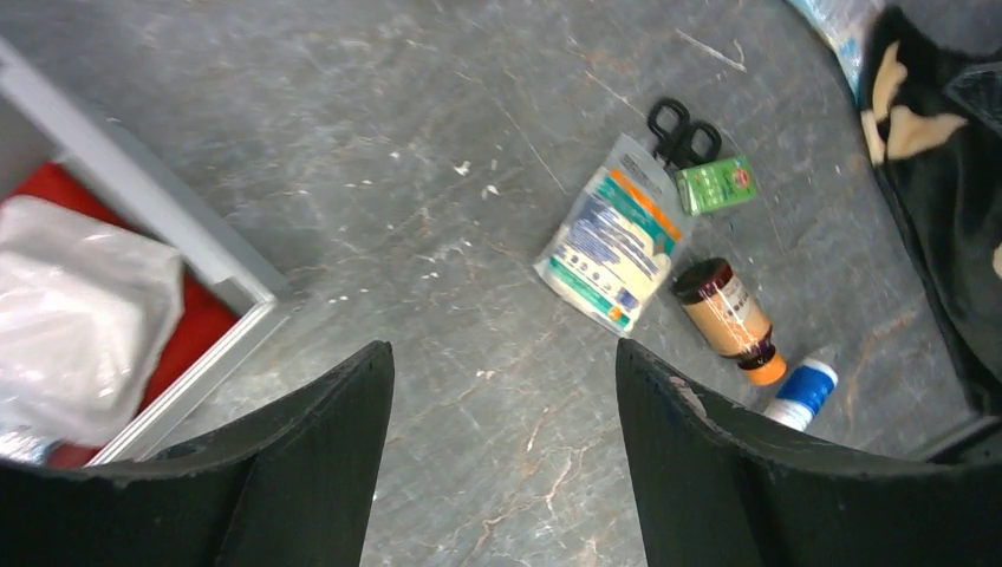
Side to side, the width of the orange-brown bottle seen at (732,321) is about 4.3 centimeters.
The span of the orange-brown bottle seen at (732,321) along its longest direction is 10.5 centimeters.
As far as I can tell, the orange-brown bottle seen at (732,321) is 36.0 centimeters from the camera.
Measured from the camera, the white packet seen at (603,265) is 36.1 centimeters away.
